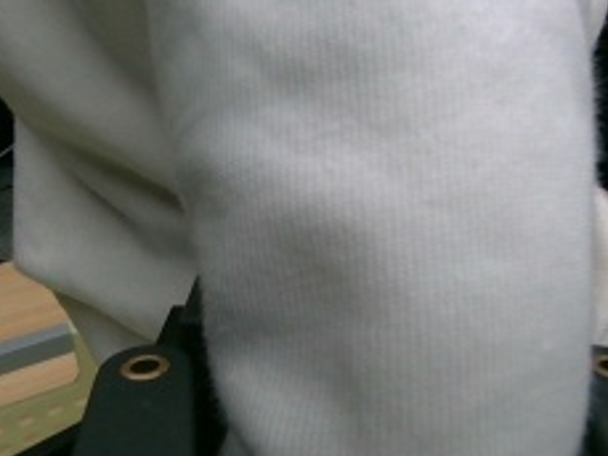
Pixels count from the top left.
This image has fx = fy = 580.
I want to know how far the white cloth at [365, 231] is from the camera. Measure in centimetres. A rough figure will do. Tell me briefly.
In camera coordinates, the white cloth at [365, 231] has a depth of 6 cm.
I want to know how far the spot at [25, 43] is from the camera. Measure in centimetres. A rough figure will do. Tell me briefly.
In camera coordinates, the spot at [25, 43] has a depth of 10 cm.
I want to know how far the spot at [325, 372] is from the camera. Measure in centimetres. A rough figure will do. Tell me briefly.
In camera coordinates, the spot at [325, 372] has a depth of 6 cm.
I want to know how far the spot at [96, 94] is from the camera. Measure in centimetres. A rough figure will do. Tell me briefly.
In camera coordinates, the spot at [96, 94] has a depth of 10 cm.
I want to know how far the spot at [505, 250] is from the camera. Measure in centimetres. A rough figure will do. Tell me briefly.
In camera coordinates, the spot at [505, 250] has a depth of 6 cm.
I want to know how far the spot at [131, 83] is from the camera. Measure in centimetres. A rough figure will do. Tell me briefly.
In camera coordinates, the spot at [131, 83] has a depth of 10 cm.
